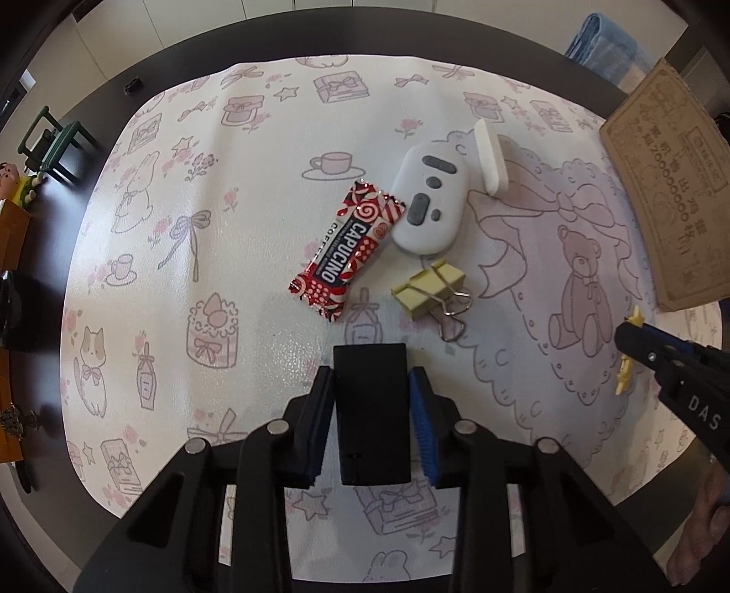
Q: how far point (323, 93) from point (311, 501)
Measure in mm. Answer in JSON.
A: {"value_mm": 259}
Q: how far point (342, 250) from point (130, 328)
Measure in mm. Answer in JSON.
A: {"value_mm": 140}
Q: how far point (281, 306) from point (343, 503)
Measure in mm. Answer in JSON.
A: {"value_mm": 105}
Q: Please tell me the depth of point (281, 306) as seen from the camera. Measure in mm. Answer in JSON.
A: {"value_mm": 132}
